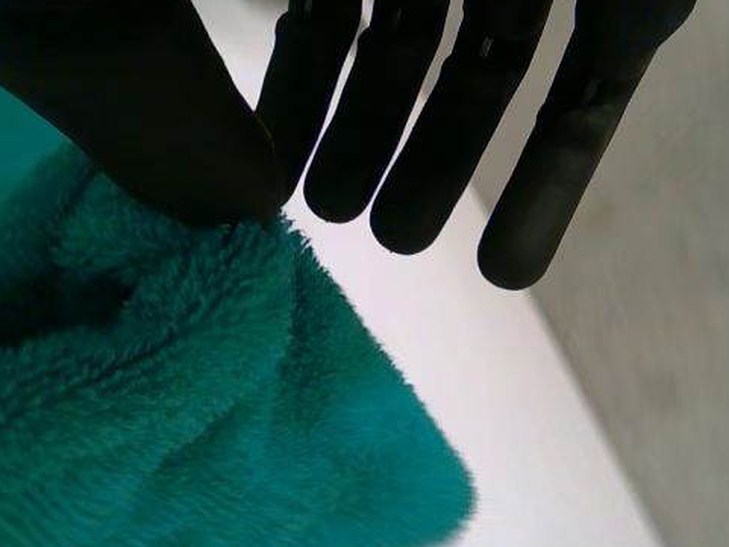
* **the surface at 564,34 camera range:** 0.663 m.
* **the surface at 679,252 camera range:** 0.586 m.
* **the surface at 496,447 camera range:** 0.394 m.
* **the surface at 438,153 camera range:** 0.134 m.
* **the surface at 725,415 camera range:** 0.554 m.
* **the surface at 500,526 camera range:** 0.346 m.
